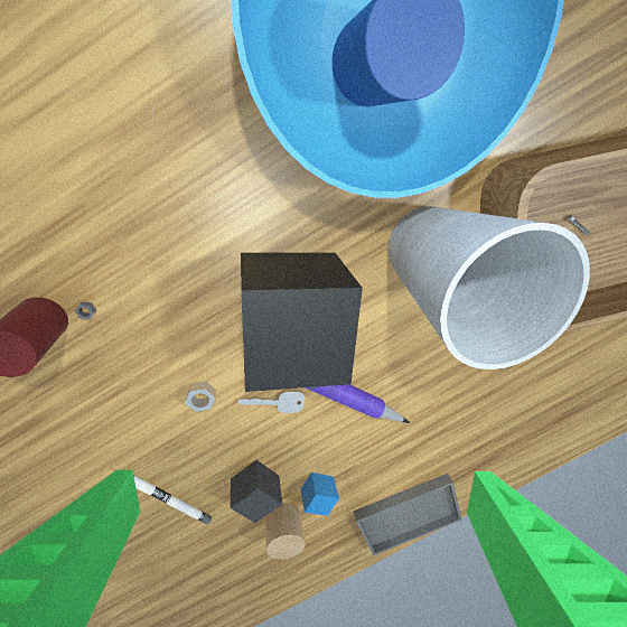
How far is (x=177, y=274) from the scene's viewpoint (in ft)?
0.782

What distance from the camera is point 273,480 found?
0.323m

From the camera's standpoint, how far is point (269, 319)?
0.194 meters

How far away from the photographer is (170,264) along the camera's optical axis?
0.235 m

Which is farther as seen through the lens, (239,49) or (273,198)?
(273,198)

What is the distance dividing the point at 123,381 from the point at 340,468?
0.208m

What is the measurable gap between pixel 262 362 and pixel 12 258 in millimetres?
160

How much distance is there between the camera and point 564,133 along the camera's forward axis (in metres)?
0.243

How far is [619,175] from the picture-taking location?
261 mm

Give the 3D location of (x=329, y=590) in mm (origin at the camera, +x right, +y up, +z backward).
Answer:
(70, -1192, -1583)

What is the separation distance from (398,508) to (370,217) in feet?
1.016

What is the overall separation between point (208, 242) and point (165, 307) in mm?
54

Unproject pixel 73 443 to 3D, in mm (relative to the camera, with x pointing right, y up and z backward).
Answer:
(-184, -100, -282)

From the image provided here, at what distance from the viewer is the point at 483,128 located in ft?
0.654

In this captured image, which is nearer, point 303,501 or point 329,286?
point 329,286

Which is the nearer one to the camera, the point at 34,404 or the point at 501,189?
the point at 501,189

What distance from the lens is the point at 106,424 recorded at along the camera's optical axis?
280mm
